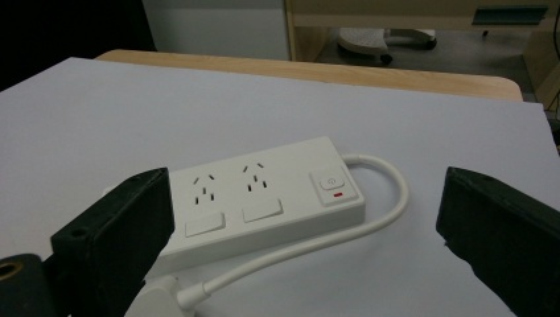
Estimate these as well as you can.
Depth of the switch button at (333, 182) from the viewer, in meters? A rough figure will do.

0.22

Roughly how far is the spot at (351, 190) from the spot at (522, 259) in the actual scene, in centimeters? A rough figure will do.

15

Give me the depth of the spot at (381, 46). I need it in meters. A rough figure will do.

1.64

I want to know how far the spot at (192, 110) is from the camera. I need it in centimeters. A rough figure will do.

38

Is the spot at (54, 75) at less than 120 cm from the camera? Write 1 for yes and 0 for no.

1

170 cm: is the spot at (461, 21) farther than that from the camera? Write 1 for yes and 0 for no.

0

